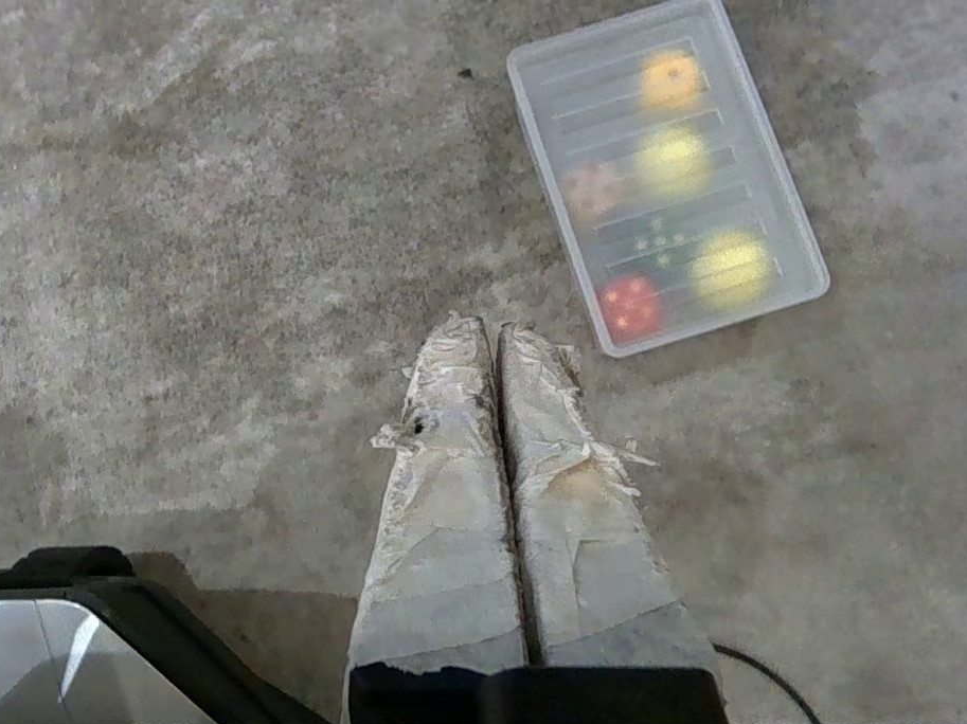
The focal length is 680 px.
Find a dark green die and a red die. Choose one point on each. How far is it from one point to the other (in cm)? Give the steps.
Dark green die: pixel (652, 241), depth ~ 56.6 cm
Red die: pixel (629, 307), depth ~ 56.1 cm
Offset in the image plane ~ 5.9 cm
Depth offset = 56.6 - 56.1 = 0.5 cm
Total distance = sqrt(offset in the image plane**2 + depth offset**2) = sqrt(5.9**2 + 0.5**2) = 5.9 cm
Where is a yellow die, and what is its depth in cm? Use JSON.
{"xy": [669, 78], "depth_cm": 57.6}
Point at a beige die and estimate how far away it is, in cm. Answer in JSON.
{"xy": [595, 187], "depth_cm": 57.2}
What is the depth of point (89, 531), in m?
0.63
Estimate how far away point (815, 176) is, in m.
0.62
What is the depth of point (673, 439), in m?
0.60
